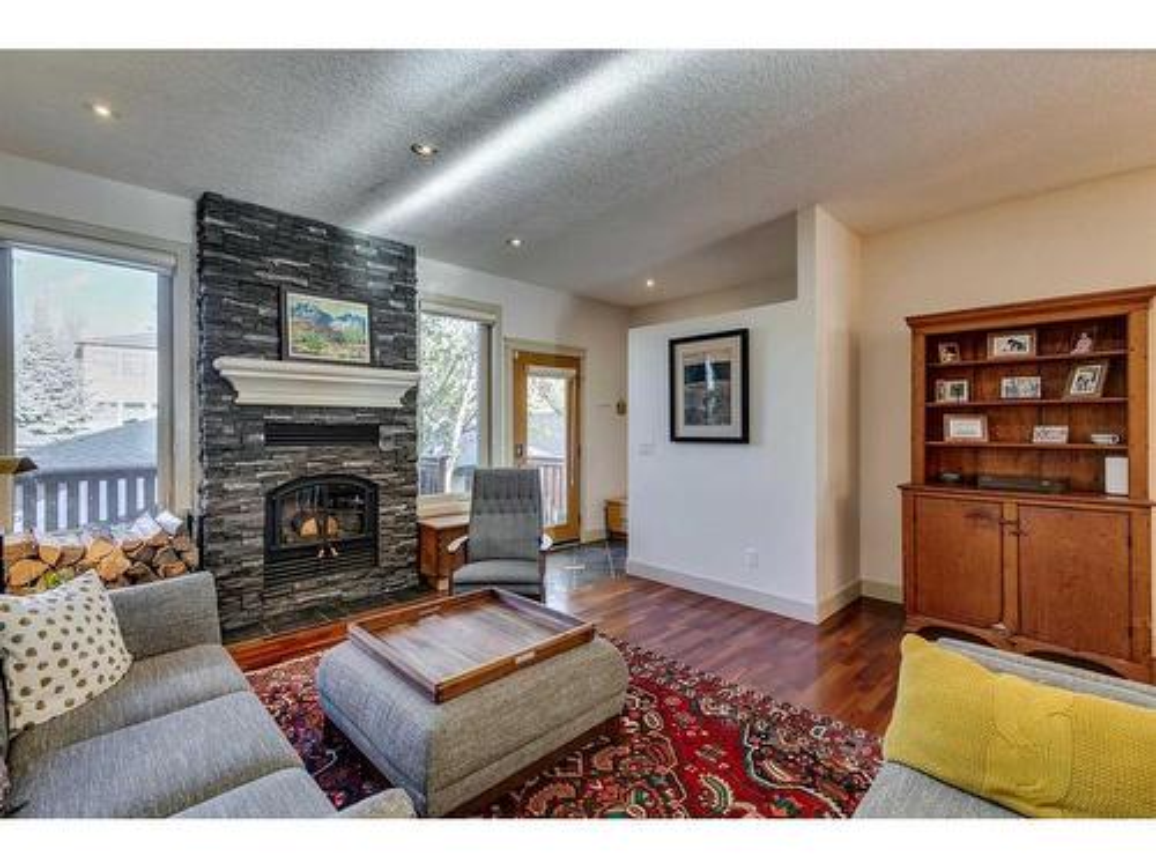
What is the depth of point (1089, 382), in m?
3.021
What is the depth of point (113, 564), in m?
2.936
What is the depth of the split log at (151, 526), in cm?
317.6
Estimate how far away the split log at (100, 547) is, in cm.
294.6
